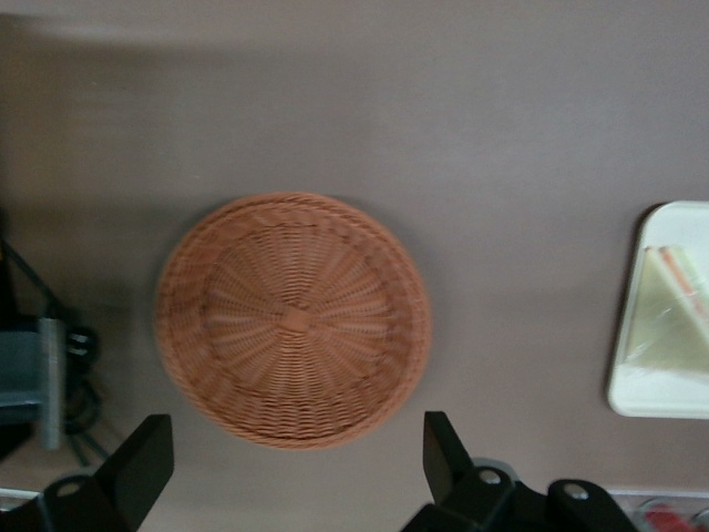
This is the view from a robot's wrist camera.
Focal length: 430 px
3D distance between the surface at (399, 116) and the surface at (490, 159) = 0.110 m
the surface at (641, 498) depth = 0.577 m
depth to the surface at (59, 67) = 0.448 m
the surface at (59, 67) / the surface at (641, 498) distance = 0.878 m
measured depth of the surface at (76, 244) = 0.495 m
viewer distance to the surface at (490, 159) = 0.470 m
